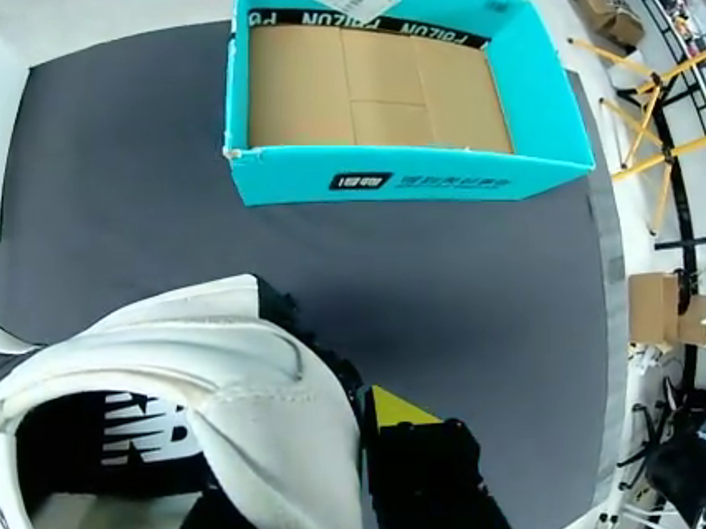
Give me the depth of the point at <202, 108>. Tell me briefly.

Roughly 391 mm from the viewpoint.

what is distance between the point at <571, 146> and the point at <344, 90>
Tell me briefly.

It's about 311 mm.

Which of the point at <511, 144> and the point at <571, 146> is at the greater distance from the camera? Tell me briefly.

The point at <511, 144>, it's more distant.

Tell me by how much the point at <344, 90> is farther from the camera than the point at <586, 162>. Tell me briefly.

84 mm, approximately.

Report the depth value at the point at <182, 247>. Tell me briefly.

Maybe 373 mm.

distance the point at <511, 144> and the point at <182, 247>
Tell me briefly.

roughly 488 mm

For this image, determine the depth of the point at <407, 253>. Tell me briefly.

It's about 434 mm away.

